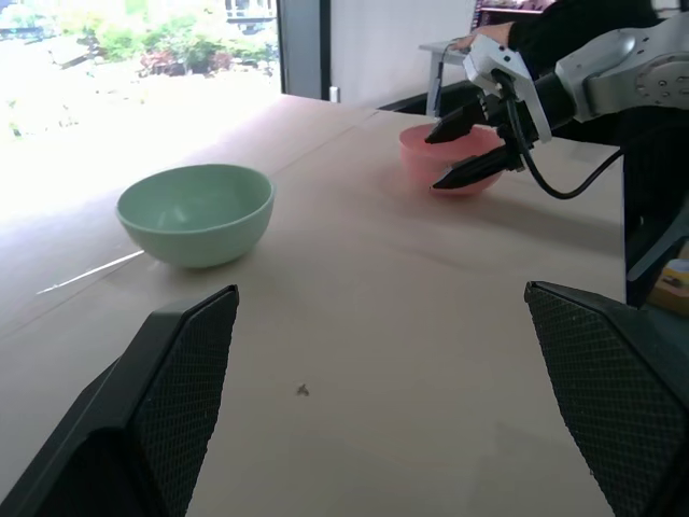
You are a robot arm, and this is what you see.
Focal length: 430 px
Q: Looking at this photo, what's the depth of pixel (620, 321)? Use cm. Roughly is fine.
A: 7 centimeters
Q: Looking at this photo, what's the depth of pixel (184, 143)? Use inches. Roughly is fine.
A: 25 inches
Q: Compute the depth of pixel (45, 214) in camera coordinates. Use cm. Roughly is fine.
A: 44 centimeters
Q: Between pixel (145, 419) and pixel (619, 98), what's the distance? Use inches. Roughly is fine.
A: 16 inches
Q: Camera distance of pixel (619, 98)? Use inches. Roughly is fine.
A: 13 inches
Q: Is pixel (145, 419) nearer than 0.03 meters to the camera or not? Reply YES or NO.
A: NO
